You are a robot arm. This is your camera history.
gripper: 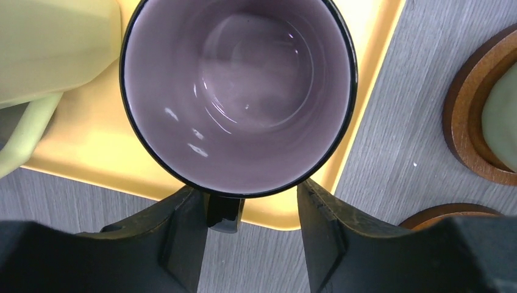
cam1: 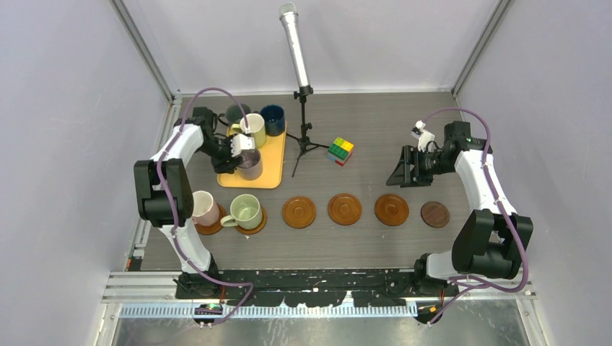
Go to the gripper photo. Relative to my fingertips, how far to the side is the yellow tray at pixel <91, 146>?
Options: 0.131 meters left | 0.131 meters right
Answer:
0.131 meters left
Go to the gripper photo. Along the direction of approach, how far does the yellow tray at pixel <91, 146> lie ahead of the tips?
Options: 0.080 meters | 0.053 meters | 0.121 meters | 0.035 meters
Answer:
0.053 meters
